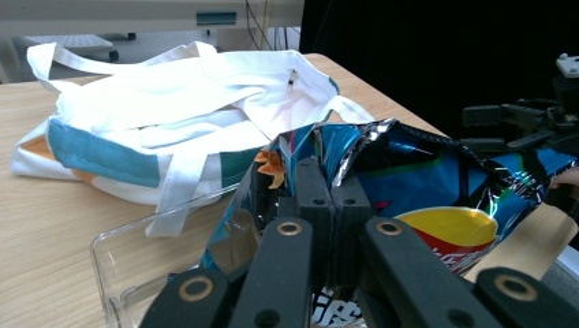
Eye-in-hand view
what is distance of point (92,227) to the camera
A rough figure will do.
28 cm.

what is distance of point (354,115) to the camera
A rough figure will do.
32 cm.

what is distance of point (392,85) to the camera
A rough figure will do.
146 cm.

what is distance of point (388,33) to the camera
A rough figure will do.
141 cm.

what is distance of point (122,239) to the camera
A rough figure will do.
28 cm.

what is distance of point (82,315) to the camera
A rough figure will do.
23 cm.

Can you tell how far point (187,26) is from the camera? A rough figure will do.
141 cm.

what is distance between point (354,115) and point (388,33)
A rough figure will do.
130 cm.

